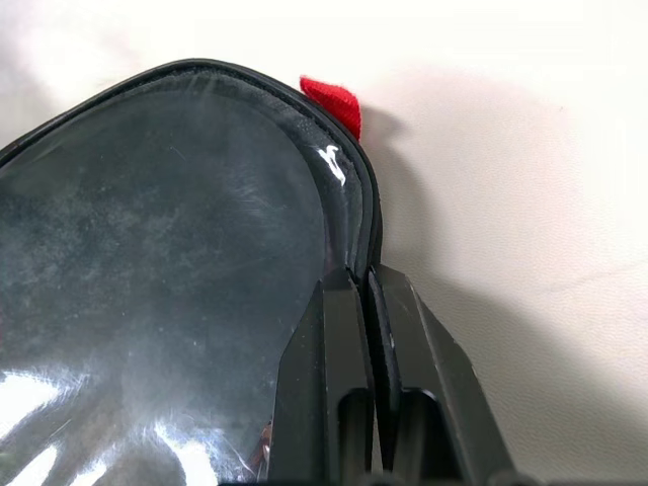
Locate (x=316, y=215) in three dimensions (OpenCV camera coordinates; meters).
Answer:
(-0.001, -0.008, 0.110)

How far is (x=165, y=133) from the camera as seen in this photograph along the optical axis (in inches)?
5.82

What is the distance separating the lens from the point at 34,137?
17.0 cm

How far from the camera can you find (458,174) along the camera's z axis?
0.404ft

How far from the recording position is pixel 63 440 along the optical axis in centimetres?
10.8

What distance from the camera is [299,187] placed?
0.380 ft

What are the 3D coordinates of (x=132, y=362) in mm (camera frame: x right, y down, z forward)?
(-53, 34, 112)

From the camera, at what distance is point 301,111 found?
0.126 meters

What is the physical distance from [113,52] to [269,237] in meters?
0.173

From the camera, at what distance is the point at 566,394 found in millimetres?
91

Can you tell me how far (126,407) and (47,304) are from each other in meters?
0.053

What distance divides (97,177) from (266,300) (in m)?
0.091

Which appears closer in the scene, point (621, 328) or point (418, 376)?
point (418, 376)

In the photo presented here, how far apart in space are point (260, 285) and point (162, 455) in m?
0.048

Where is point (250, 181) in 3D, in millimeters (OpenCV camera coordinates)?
(-21, -19, 125)

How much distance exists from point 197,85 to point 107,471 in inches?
5.11

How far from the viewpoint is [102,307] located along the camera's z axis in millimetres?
125

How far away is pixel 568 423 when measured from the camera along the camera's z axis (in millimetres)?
88

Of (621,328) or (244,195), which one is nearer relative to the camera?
(621,328)

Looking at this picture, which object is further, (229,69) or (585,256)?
(229,69)

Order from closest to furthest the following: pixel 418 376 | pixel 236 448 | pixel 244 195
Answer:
pixel 418 376 → pixel 236 448 → pixel 244 195

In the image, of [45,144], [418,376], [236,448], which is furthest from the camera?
[45,144]
